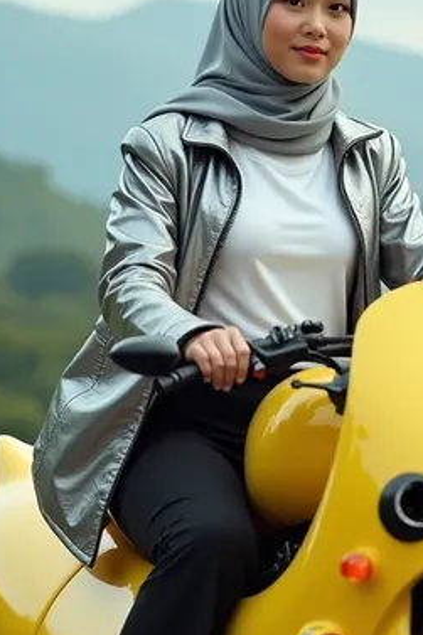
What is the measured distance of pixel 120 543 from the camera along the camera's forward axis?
7256 millimetres

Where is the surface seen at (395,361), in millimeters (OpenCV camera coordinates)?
(326, 78, 6241)

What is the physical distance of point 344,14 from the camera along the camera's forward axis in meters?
7.25

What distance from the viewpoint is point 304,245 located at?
715 centimetres

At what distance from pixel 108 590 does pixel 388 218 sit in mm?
998

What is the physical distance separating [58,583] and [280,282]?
0.93m

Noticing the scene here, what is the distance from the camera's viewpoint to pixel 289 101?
727 centimetres

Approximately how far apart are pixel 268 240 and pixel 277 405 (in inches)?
26.4

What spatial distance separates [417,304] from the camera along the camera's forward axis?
641 cm

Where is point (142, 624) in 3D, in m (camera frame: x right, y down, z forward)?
(-0.13, 0.57, 6.54)

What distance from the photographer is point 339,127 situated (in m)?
7.44

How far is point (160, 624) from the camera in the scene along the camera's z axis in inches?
256

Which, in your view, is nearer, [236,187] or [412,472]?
[412,472]

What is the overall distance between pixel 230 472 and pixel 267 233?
582 mm

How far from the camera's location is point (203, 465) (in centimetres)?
676

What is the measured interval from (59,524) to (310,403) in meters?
1.03

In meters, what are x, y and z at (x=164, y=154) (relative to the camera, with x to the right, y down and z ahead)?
(-0.10, -0.33, 7.11)

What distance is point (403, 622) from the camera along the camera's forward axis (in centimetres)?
594

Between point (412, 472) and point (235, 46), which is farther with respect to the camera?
point (235, 46)

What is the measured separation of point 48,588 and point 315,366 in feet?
3.65
